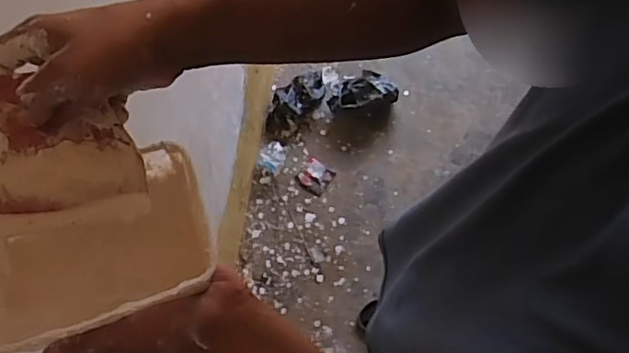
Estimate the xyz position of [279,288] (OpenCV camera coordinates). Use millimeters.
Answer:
(-95, 301, 1449)

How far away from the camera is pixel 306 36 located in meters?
0.40

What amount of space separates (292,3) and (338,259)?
114.9 cm

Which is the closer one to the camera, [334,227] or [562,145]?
[562,145]

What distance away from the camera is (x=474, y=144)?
1.57 m

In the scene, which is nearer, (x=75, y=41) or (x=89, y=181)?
(x=75, y=41)

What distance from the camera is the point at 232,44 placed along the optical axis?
15.00 inches

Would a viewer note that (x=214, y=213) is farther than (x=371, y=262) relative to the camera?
No

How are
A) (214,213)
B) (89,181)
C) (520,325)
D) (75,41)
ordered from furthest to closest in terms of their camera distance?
(214,213)
(89,181)
(75,41)
(520,325)

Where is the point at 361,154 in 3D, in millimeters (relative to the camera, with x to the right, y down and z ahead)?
(139, -63, 1577)

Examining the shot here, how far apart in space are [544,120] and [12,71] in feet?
1.12

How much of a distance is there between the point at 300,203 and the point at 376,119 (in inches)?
13.83

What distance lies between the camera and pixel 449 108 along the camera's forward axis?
161.1cm

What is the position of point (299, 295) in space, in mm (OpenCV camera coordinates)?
(-41, 319, 1438)

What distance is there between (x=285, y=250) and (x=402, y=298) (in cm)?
98.1

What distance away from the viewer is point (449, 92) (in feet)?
5.32

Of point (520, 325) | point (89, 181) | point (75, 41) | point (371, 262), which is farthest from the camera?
point (371, 262)

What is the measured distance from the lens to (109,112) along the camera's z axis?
0.37 m

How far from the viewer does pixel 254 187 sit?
1547mm

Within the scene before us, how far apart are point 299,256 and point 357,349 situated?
0.947ft

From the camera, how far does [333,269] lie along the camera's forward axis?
146.3 centimetres

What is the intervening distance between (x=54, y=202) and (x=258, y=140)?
114.7cm

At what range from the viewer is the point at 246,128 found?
57.03 inches
